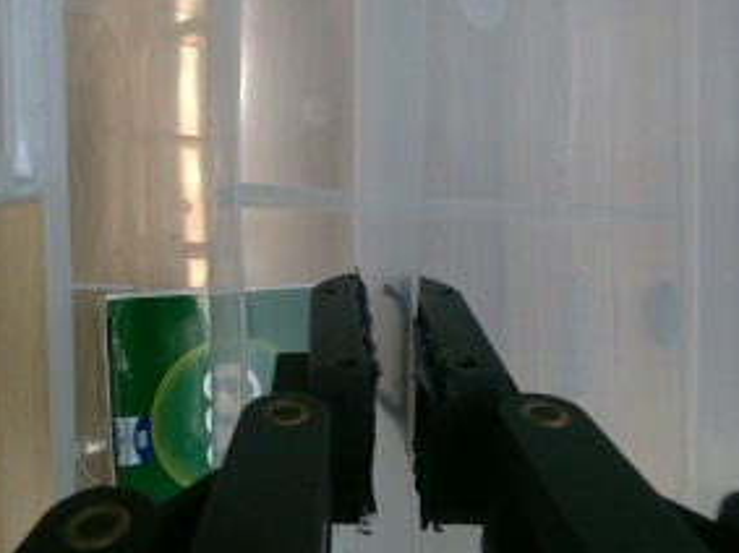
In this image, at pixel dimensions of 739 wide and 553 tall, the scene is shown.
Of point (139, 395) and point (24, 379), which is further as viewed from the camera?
point (24, 379)

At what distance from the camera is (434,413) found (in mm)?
80

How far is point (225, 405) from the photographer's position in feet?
0.583

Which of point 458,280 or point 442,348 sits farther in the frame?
point 458,280

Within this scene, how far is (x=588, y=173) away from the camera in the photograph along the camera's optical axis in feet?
0.664

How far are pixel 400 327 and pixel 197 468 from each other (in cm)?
10.9

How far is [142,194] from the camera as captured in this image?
248 millimetres

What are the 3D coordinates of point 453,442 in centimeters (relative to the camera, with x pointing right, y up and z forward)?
(1.1, -2.3, 7.7)

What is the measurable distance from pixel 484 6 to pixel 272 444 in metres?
0.160

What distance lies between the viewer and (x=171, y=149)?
255 millimetres

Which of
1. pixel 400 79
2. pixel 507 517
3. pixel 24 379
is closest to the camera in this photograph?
pixel 507 517

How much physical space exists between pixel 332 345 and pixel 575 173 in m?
0.146

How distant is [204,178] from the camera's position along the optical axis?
26.2 cm

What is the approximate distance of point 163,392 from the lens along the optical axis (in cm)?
17.3

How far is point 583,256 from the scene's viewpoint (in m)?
0.204

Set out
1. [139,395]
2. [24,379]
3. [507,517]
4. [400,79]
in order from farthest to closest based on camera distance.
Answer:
[24,379] → [139,395] → [400,79] → [507,517]

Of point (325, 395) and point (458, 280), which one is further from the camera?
point (458, 280)

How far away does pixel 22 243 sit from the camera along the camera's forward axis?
0.223 m

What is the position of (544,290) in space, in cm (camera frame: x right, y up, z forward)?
(5.9, -0.5, 19.6)

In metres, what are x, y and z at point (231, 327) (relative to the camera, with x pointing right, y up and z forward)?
(-0.045, -0.016, 0.179)

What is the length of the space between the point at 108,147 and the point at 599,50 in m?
0.198

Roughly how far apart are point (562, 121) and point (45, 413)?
229mm
